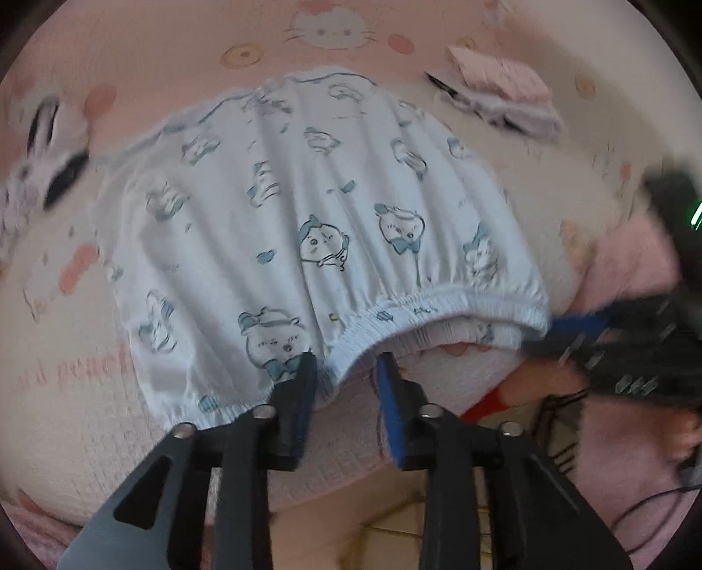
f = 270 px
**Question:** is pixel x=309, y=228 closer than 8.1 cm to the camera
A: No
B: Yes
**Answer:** A

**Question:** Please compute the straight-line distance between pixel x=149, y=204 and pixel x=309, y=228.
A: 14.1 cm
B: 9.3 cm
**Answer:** A

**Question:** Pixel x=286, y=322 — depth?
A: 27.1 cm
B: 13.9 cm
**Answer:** B

